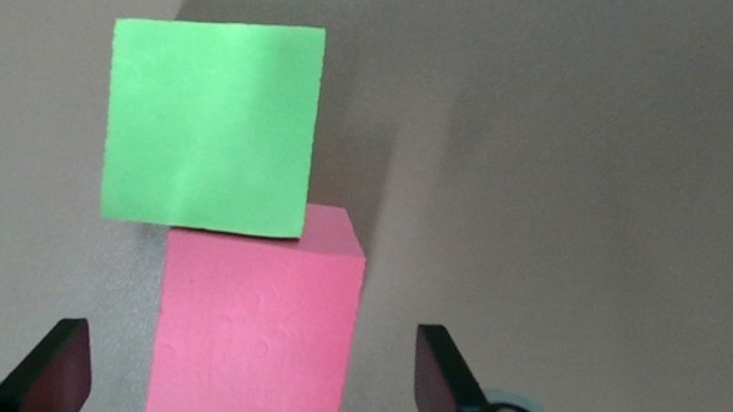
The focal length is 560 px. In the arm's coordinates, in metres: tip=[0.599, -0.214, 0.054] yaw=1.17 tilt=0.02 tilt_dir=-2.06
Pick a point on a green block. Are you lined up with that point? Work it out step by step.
Green block: pixel (212, 100)
Where the gripper would land: (253, 349)
Offset right in the image ≈ -0.010 m
Offset up in the image ≈ 0.075 m
Image right, in the arm's axes = (cos(yaw), sin(yaw)) = (cos(1.17), sin(1.17)) = (0.390, 0.921)
Image up, in the arm's axes = (-sin(yaw), cos(yaw)) = (-0.921, 0.390)
Move = offset right × image right + offset up × image up = -0.010 × (0.390, 0.921) + 0.075 × (-0.921, 0.390) = (-0.073, 0.020) m
Goal = tip + move = (0.599, -0.214) + (-0.073, 0.020) = (0.526, -0.194) m
Length of the move = √((-0.073)² + 0.020²) = 0.076 m
Lined up (within 0.02 m)? 0.076 ≥ 0.02, so no
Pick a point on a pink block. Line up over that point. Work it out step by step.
Pink block: pixel (256, 309)
Where the gripper would land: (253, 349)
Offset right in the image ≈ 0.001 m
Offset up in the image ≈ 0.012 m
Image right, in the arm's axes = (cos(yaw), sin(yaw)) = (cos(1.17), sin(1.17)) = (0.390, 0.921)
Image up, in the arm's axes = (-sin(yaw), cos(yaw)) = (-0.921, 0.390)
Move = offset right × image right + offset up × image up = 0.001 × (0.390, 0.921) + 0.012 × (-0.921, 0.390) = (-0.011, 0.006) m
Goal = tip + move = (0.599, -0.214) + (-0.011, 0.006) = (0.588, -0.208) m
Length of the move = √((-0.011)² + 0.006²) = 0.013 m
Lined up already (within 0.02 m)? 0.013 < 0.02, so yes
